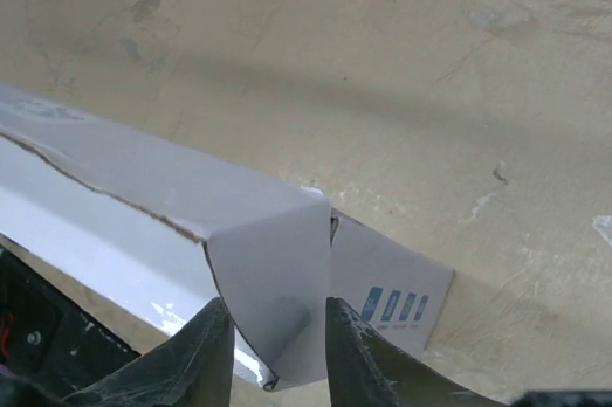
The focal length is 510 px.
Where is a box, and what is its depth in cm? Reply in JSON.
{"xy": [158, 202], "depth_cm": 14.7}
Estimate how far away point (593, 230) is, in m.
0.304
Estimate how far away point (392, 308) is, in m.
0.262
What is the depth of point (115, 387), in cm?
7.8
